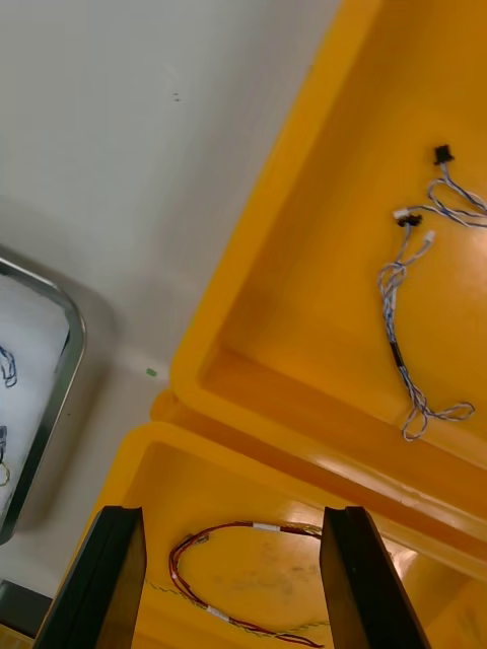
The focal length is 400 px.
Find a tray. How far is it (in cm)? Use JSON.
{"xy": [291, 332], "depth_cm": 28.6}
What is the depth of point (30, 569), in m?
0.386
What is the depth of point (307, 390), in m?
0.295
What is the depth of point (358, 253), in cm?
26.4
